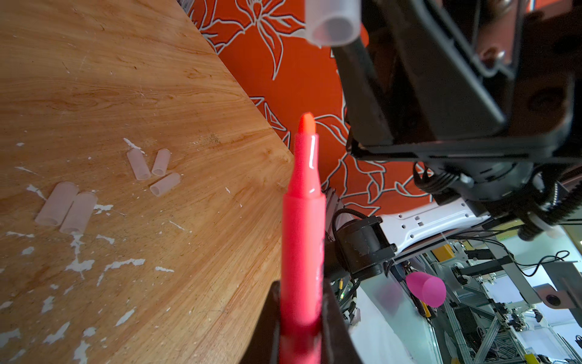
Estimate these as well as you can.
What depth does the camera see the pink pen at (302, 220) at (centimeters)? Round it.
6

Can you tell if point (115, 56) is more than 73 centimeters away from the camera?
No

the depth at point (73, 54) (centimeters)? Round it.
28

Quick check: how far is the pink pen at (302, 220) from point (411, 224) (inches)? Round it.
14

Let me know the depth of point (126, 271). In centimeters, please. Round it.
20

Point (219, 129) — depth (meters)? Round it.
0.42

